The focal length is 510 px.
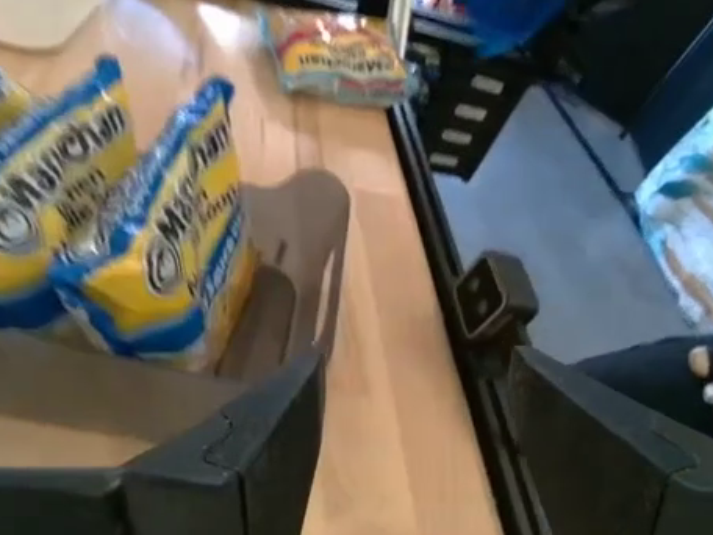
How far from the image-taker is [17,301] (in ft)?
0.60

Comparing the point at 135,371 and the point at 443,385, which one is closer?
the point at 135,371

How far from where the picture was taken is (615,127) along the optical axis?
2931 mm

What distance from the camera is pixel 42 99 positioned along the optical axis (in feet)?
1.19

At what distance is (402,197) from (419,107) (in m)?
0.32

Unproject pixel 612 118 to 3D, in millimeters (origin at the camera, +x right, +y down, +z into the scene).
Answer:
(1468, -857, 2869)

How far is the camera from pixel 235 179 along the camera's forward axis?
24.9 cm

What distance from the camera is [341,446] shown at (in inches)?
10.33

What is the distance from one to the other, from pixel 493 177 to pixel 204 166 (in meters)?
2.06

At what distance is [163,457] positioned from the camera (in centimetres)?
6.1

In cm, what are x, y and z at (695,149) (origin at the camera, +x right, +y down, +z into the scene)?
(143.9, -50.2, 210.8)

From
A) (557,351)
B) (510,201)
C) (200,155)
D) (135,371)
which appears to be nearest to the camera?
(200,155)

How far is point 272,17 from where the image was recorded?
509mm

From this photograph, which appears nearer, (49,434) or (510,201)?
(49,434)

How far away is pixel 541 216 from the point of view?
2.08 metres

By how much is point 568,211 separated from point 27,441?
88.63 inches

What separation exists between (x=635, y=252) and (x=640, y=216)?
0.26 m

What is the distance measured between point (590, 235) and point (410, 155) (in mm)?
1901

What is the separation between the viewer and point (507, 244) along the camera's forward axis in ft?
6.15

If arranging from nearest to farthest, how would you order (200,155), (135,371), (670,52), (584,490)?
(584,490) → (200,155) → (135,371) → (670,52)

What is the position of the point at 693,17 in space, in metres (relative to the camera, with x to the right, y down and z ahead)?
(1.596, -1.182, 2.356)

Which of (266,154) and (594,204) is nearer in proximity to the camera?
(266,154)

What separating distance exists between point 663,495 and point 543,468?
3.2 cm
